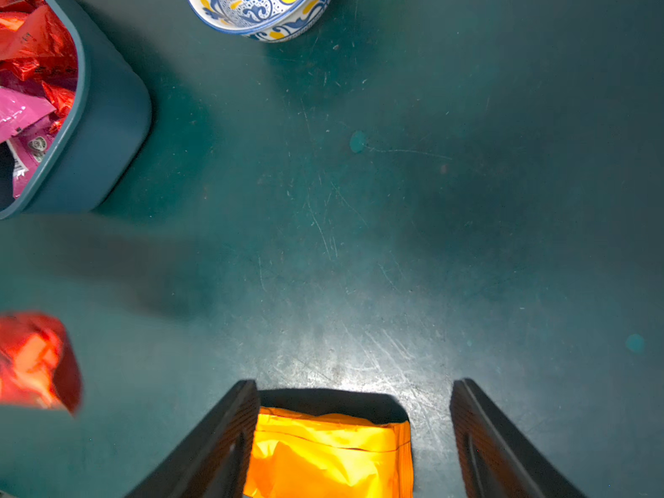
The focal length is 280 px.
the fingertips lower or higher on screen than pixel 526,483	higher
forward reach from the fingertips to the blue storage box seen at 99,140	18 centimeters
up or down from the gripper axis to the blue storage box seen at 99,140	up
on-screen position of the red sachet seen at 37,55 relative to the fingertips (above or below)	above
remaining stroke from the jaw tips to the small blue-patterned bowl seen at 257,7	22 centimeters
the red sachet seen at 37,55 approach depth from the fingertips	20 centimeters
